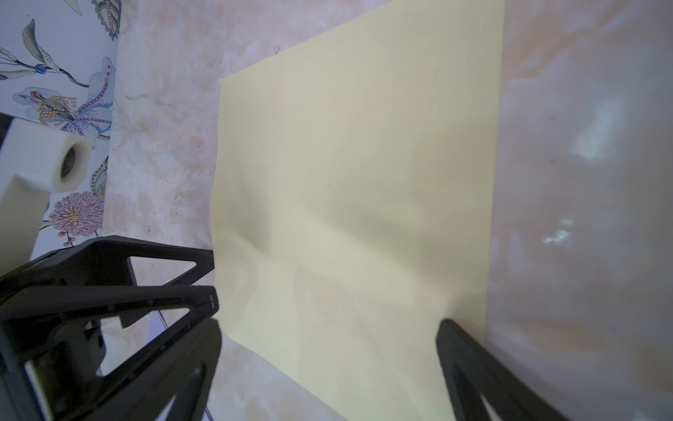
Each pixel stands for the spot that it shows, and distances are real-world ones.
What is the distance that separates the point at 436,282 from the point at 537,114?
6.6 cm

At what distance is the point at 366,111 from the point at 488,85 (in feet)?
0.166

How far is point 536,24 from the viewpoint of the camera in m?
0.079

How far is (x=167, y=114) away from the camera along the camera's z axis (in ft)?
0.893

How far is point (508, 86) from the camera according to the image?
0.083m

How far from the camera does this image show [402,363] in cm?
10.5

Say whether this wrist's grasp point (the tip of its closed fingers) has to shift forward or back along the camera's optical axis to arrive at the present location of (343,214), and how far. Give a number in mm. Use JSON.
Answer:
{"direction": "forward", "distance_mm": 28}

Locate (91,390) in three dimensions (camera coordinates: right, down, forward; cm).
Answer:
(-9.6, 7.1, 9.5)

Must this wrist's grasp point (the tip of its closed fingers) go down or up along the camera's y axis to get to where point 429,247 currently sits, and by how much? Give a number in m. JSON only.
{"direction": "up", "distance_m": 0.033}

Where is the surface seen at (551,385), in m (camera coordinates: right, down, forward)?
(0.072, 0.055, 0.076)

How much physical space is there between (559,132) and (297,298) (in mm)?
138

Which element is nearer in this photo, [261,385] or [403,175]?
[403,175]

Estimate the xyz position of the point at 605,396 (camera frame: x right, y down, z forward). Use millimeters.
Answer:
(81, 53, 69)

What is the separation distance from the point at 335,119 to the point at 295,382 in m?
0.147

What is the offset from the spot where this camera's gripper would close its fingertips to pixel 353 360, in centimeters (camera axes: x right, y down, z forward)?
(1.2, 2.4, 2.5)

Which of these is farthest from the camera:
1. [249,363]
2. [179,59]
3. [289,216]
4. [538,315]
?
[179,59]

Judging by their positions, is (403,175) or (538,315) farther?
(403,175)

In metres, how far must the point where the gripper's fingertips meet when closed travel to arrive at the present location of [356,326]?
0.028

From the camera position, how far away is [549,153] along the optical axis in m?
0.077

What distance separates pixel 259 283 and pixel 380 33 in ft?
0.515

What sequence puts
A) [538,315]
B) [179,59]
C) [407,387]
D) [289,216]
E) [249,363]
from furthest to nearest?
[179,59], [249,363], [289,216], [407,387], [538,315]

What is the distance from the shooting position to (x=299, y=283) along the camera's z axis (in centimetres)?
14.2

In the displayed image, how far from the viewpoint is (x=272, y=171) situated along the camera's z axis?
0.157 m

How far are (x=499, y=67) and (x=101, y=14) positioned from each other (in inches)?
24.55

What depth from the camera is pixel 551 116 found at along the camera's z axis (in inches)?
3.02

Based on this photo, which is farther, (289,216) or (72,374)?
(289,216)

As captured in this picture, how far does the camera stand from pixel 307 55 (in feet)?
0.461
